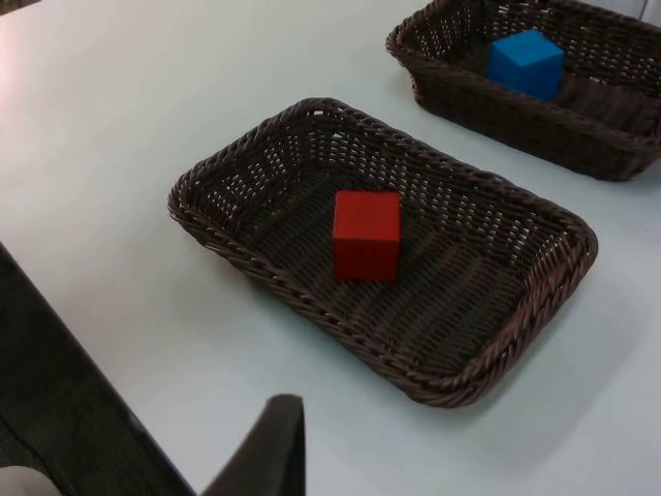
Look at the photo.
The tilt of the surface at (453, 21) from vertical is 20°.
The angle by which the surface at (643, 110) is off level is 0°.
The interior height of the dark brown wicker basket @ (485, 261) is 5.6 centimeters.
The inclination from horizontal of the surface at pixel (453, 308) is 2°.
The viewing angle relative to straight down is 43°.
